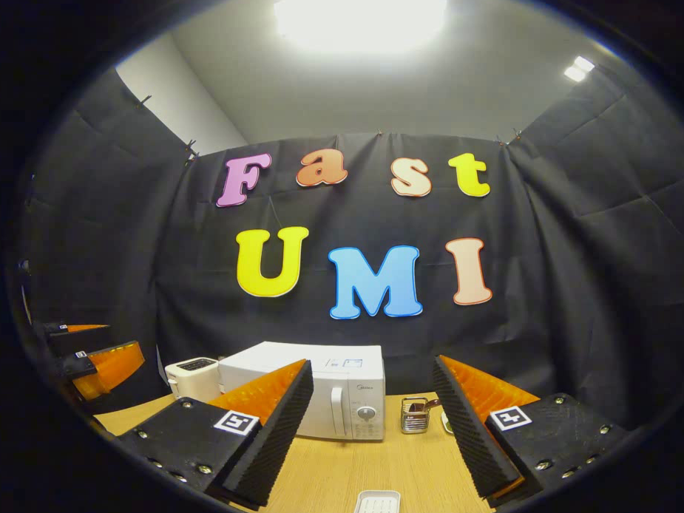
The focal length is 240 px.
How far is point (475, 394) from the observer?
85mm

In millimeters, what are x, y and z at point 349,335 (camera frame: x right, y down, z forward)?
(22, 331, 835)

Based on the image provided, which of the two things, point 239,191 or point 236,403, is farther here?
point 239,191

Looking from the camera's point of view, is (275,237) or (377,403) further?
(275,237)

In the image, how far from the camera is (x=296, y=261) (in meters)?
0.922

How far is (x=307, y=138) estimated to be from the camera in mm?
1100

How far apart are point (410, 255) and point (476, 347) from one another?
1.634 ft

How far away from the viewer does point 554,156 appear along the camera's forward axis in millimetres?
628

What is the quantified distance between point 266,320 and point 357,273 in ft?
1.372

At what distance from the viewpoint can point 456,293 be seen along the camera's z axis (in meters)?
0.826

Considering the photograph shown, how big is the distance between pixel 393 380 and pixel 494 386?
82.3cm

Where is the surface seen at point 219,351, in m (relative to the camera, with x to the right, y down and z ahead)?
(-0.544, 0.455, 0.857)

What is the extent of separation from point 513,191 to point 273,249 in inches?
44.89

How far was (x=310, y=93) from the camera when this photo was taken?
1.859 metres

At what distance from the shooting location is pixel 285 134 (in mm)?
2427

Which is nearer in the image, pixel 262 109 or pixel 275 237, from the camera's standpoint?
pixel 275 237

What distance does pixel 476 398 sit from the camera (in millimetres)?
81
